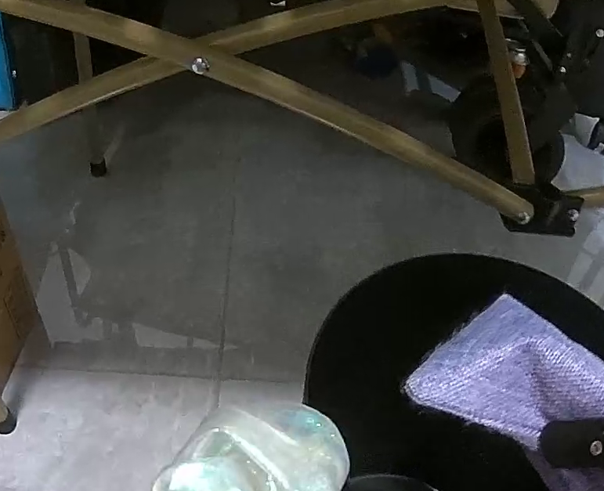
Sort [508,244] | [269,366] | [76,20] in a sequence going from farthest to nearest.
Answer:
1. [508,244]
2. [269,366]
3. [76,20]

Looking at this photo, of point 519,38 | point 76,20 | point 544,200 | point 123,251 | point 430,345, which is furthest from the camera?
point 519,38

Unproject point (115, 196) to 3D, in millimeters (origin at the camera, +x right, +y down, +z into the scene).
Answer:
(-259, -75, 796)

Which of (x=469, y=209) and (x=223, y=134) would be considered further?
(x=223, y=134)

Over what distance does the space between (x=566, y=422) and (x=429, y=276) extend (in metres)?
0.155

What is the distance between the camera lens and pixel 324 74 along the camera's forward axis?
1.122 m

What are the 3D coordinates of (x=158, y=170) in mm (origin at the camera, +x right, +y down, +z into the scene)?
(-208, -115, 844)

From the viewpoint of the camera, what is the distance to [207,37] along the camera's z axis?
272 mm

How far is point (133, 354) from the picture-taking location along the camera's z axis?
0.603m

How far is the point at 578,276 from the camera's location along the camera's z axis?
0.777 meters

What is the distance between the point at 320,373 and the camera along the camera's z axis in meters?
0.290

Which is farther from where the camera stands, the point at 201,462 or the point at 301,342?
the point at 301,342

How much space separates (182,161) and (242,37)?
0.615 m

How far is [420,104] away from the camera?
107.9 cm

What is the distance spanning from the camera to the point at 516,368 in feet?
0.724

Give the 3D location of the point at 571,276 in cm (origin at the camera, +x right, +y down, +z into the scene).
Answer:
(38.3, 3.1, 77.3)

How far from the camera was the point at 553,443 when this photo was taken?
203mm

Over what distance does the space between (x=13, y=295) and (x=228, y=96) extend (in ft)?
1.912

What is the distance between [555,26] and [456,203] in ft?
1.028

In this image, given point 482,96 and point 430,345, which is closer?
point 430,345

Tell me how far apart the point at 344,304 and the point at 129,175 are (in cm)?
60.7

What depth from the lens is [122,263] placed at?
2.304ft

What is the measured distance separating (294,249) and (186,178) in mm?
206
